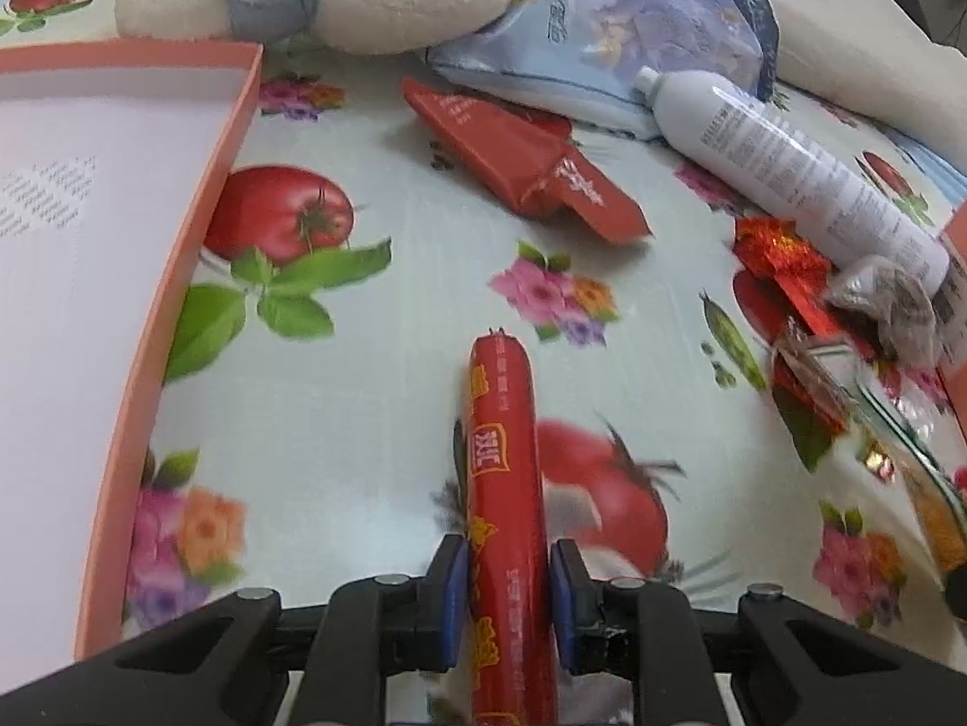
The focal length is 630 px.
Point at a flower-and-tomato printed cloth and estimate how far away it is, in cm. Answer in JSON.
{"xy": [379, 401], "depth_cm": 19.9}
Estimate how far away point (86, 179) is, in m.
0.21
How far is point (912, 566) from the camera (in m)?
0.23
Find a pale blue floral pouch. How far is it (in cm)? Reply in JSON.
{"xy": [596, 41], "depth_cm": 34.3}
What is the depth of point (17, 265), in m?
0.18
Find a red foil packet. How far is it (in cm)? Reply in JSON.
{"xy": [521, 158], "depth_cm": 28.0}
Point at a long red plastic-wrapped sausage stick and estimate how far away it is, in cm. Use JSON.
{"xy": [504, 485], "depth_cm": 16.0}
